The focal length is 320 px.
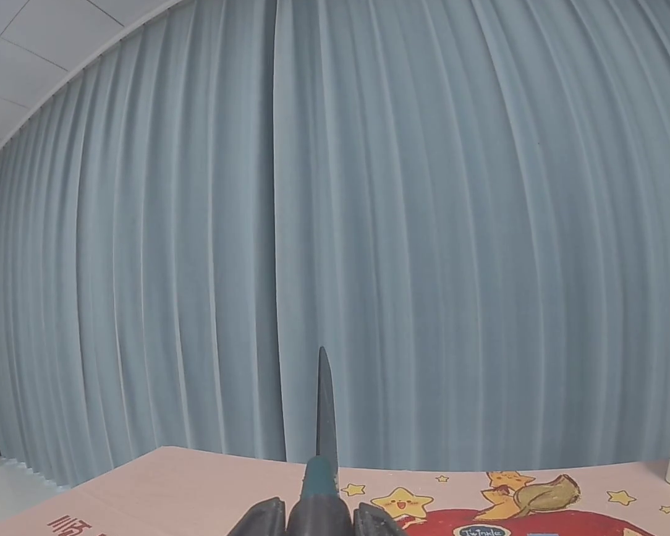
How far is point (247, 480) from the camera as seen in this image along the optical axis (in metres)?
0.435

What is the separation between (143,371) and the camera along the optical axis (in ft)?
4.089

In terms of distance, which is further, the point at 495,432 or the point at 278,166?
the point at 278,166

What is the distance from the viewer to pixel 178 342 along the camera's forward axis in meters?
1.171

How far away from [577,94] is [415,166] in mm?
620

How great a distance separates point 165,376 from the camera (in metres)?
1.214

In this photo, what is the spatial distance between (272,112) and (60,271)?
4.767ft

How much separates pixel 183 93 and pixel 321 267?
1066 millimetres

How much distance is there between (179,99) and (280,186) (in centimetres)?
75.4

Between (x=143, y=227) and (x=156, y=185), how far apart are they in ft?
0.663

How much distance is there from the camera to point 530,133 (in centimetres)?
92.5

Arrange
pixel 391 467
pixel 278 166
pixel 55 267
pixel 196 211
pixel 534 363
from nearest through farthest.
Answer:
pixel 534 363 < pixel 391 467 < pixel 278 166 < pixel 196 211 < pixel 55 267

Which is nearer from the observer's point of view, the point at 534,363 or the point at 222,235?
the point at 534,363

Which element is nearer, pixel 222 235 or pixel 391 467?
pixel 391 467

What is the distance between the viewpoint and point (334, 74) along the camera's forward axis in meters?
1.135

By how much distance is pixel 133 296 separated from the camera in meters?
1.314

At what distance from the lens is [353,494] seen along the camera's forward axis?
387mm

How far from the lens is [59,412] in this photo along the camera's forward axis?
139.1cm

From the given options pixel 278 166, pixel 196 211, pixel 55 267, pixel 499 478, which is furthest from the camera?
pixel 55 267

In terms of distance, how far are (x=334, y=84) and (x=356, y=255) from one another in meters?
0.639

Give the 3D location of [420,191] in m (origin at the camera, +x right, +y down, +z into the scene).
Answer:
(0.267, -0.245, 1.011)

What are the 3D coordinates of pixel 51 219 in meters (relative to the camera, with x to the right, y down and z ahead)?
(-1.686, -0.383, 1.567)

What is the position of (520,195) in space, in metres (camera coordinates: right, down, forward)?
(0.552, -0.236, 0.906)
